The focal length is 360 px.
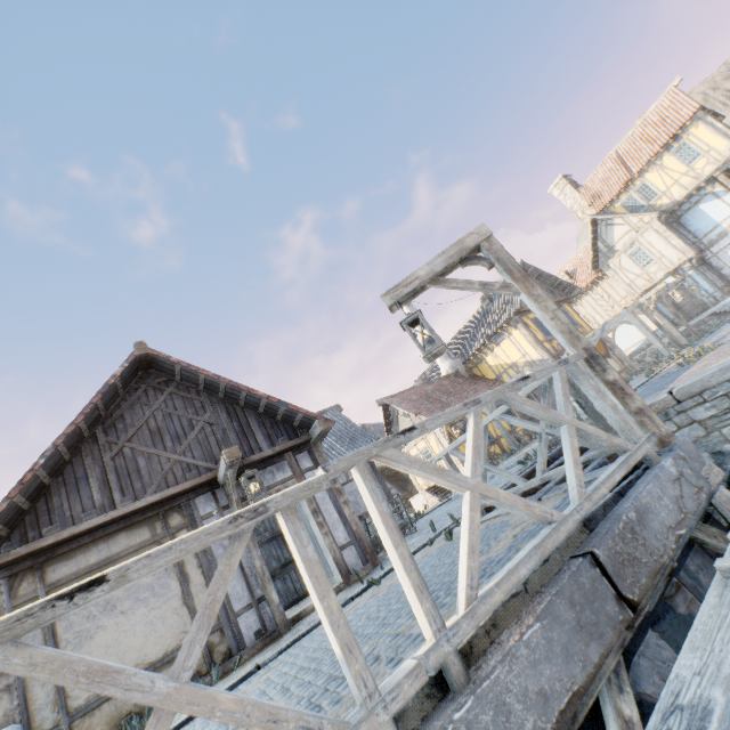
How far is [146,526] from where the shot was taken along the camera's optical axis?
21.5ft

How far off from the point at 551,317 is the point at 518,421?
1.48 m

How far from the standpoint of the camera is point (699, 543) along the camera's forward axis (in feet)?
9.35

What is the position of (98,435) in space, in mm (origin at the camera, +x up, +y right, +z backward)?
(-1312, -4980, -6824)

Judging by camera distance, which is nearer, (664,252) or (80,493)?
(80,493)

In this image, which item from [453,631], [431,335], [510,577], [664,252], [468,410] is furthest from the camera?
[664,252]

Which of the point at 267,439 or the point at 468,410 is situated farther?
the point at 267,439

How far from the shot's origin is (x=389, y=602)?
157 inches

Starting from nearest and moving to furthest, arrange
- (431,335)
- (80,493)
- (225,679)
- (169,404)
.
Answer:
1. (431,335)
2. (225,679)
3. (80,493)
4. (169,404)

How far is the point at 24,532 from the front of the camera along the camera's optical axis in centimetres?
573

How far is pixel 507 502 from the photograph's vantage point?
2.30 metres

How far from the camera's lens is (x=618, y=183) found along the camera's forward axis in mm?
23750

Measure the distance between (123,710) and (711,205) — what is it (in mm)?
31514

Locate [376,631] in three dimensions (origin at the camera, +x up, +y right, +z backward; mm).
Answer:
(-2381, 107, -3264)

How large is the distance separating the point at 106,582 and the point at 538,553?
218 cm

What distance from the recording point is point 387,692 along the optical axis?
1529 mm

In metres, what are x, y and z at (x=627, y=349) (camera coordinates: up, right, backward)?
(1.14, 19.54, -27.12)

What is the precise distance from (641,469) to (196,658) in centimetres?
347

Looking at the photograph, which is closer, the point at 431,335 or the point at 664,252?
the point at 431,335

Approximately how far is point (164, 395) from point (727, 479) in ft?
35.2

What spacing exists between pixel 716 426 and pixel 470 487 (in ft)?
23.8

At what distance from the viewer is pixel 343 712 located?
6.98 ft

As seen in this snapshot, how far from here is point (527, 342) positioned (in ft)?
64.4
